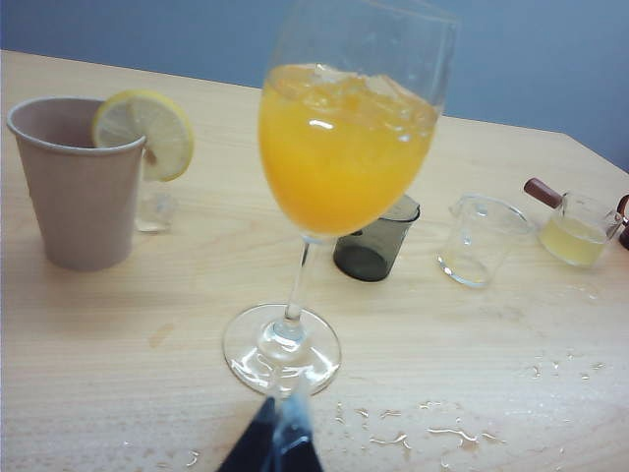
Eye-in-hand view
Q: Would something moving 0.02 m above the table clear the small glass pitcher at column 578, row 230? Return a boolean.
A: false
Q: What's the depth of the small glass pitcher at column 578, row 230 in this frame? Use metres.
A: Close to 0.455 m.
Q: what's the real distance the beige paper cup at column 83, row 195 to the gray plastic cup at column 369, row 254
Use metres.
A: 0.196 m or so.
